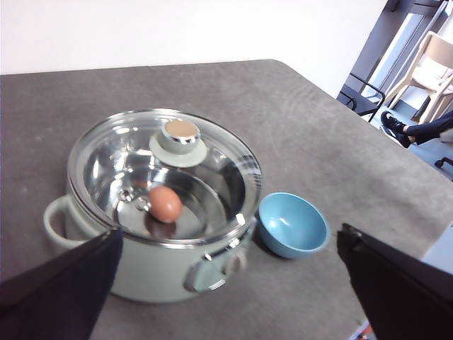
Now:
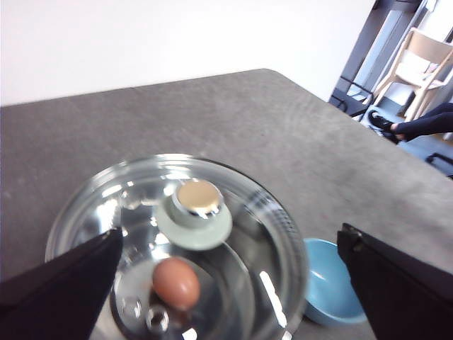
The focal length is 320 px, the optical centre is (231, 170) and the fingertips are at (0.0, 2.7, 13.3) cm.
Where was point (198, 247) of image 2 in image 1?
[179, 165]
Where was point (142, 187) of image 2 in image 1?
[144, 131]
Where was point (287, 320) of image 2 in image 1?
[245, 221]
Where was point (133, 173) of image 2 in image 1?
[138, 121]
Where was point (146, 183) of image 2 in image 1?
[148, 129]
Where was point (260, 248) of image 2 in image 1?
[233, 187]
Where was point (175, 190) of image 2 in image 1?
[165, 125]
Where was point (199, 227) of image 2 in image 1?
[180, 152]
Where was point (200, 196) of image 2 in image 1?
[183, 131]
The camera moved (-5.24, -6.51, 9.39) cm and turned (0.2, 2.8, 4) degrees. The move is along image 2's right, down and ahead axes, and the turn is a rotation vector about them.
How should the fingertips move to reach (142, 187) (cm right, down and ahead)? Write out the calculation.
Match in image 1: (144, 131)
Lens distortion: small
Corrected for the turn = (144, 131) rotated by (-0.2, -2.8, -4) degrees = (124, 138)
Shift in y = 138 - 187 = -49 px
Pixels from centre = 138 - 170 = -32 px
Depth = (focal length * move down - pixels from centre * move ahead) / shift = (320 * (-6.51) - (-32) * 9.39) / (-49) = (-2083.2 - (-300.48)) / (-49) = -1782.72 / (-49) = 36.4 cm
Right of the camera = (x - centre x) * depth / focal length = (142 - 231) * 36.4 / 320 = -10.1 cm
Down from the camera = (y - centre y) * depth / focal length = (187 - 170) * 36.4 / 320 = 1.9 cm
From the fingertips = (right, down, depth) - fingertips = (-10.1, 1.9, 36.4) - (0.0, 2.7, 13.3) = (-10.1, -0.8, 23.1) cm
Between the fingers? no
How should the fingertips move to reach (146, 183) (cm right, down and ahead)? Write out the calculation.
Match in image 1: (148, 129)
Lens distortion: small
Corrected for the turn = (148, 129) rotated by (-0.2, -2.8, -4) degrees = (128, 136)
Shift in y = 136 - 183 = -47 px
Pixels from centre = 136 - 170 = -34 px
Depth = (focal length * move down - pixels from centre * move ahead) / shift = (320 * (-6.51) - (-34) * 9.39) / (-47) = (-2083.2 - (-319.26)) / (-47) = -1763.94 / (-47) = 37.5 cm
Right of the camera = (x - centre x) * depth / focal length = (146 - 231) * 37.5 / 320 = -10.0 cm
Down from the camera = (y - centre y) * depth / focal length = (183 - 170) * 37.5 / 320 = 1.5 cm
From the fingertips = (right, down, depth) - fingertips = (-10.0, 1.5, 37.5) - (0.0, 2.7, 13.3) = (-10.0, -1.2, 24.2) cm
Between the fingers? no
